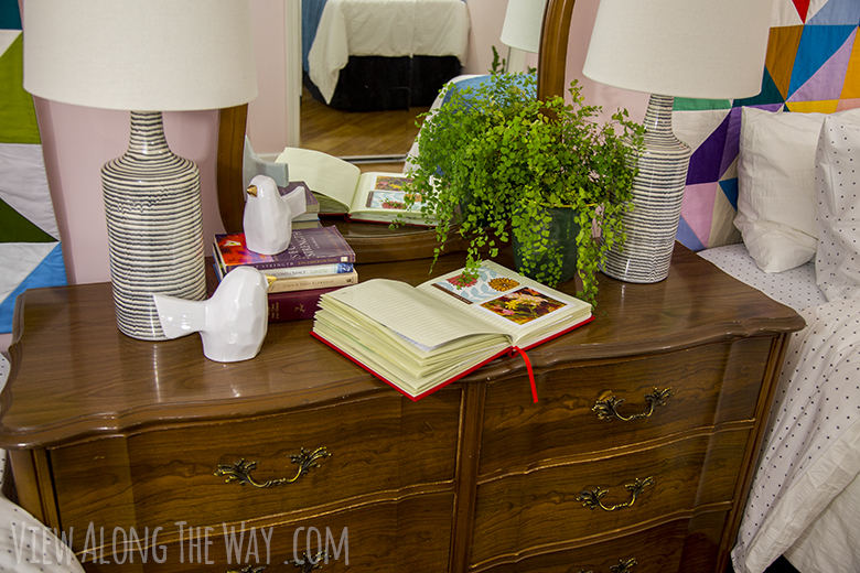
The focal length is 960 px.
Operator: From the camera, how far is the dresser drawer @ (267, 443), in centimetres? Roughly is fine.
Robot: That's 133 centimetres.
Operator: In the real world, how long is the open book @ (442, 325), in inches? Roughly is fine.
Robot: Looks like 16 inches.
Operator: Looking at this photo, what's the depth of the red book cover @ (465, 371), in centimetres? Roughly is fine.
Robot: 137 centimetres from the camera.
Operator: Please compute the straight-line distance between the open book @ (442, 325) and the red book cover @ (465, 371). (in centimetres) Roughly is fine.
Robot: 7 centimetres
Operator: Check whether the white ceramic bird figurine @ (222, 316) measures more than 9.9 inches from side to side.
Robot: no
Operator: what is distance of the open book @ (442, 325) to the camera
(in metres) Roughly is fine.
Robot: Estimated at 1.37 metres.
